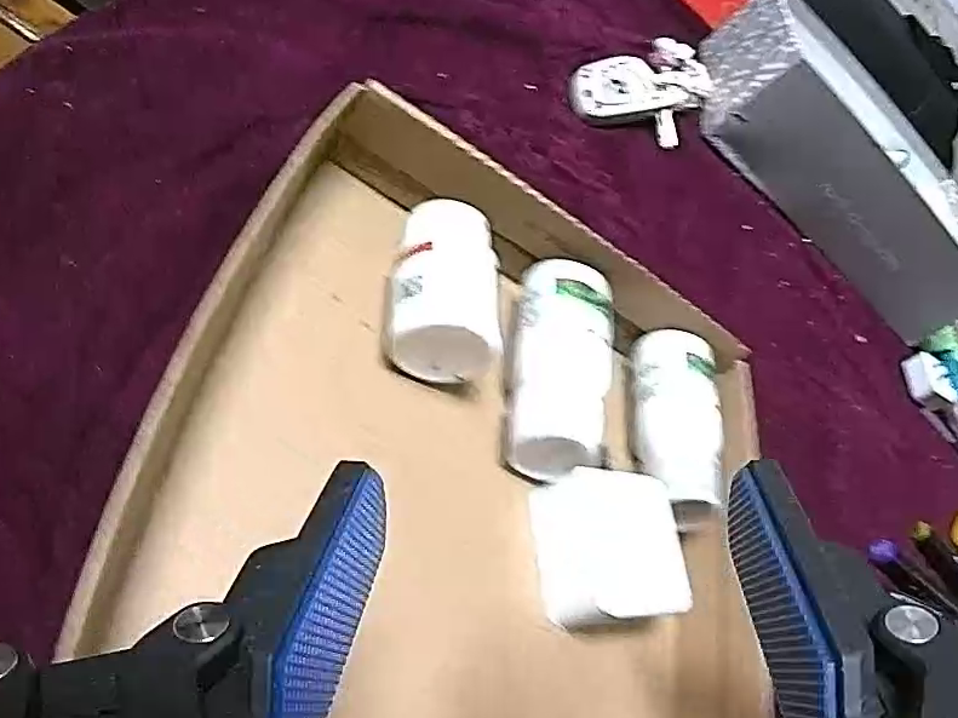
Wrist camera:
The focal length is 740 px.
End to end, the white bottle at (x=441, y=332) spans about 6.0 centimeters.
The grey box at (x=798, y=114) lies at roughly 48.5 centimeters from the camera.
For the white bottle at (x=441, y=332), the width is 3.3 centimeters.
